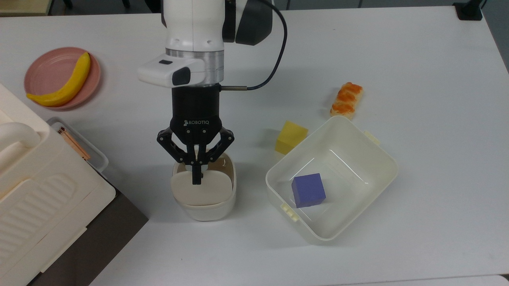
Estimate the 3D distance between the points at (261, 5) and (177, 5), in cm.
14.8
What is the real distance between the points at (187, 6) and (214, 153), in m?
0.232
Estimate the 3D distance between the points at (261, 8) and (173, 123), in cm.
23.1
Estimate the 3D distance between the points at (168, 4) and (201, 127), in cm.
19.0
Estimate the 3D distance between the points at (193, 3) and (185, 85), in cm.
13.4
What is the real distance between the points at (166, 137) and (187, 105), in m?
0.075
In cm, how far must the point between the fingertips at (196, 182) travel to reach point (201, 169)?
3.0
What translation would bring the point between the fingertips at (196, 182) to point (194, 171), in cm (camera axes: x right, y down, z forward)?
-0.1, -2.2, -2.0
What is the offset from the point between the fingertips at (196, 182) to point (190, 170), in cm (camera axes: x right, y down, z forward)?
-0.8, -2.4, -1.8
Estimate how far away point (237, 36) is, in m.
0.597
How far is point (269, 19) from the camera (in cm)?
58.7
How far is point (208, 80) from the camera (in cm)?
52.1
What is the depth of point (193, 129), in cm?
57.4
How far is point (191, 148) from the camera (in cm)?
57.9
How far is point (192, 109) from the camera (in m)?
0.536
